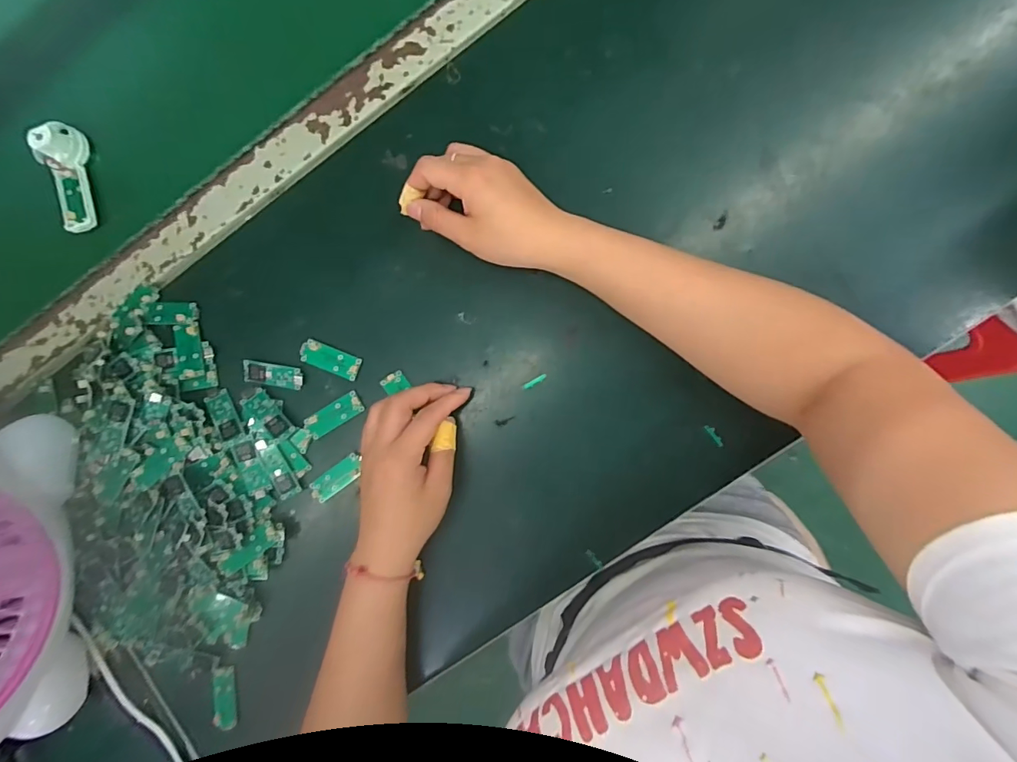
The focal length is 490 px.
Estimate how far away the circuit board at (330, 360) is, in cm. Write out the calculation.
Edges: (300, 347), (359, 371)
Real size ≈ 5.2 cm
Size in the image = √((359 - 300)² + (371 - 347)²) = 64 px
Depth = focal length · real size / size in the image = 490 · 5.2 / 64 = 39.8 cm
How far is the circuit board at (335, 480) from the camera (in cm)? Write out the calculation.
Edges: (311, 495), (360, 460)
Real size ≈ 4.9 cm
Size in the image = √((360 - 311)² + (495 - 460)²) = 60 px
Depth = focal length · real size / size in the image = 490 · 4.9 / 60 = 40.0 cm
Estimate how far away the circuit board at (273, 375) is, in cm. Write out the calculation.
Edges: (243, 371), (304, 380)
Real size ≈ 5.1 cm
Size in the image = √((304 - 243)² + (380 - 371)²) = 62 px
Depth = focal length · real size / size in the image = 490 · 5.1 / 62 = 40.3 cm
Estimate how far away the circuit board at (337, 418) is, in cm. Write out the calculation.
Edges: (307, 431), (360, 399)
Real size ≈ 5.0 cm
Size in the image = √((360 - 307)² + (431 - 399)²) = 62 px
Depth = focal length · real size / size in the image = 490 · 5.0 / 62 = 39.5 cm
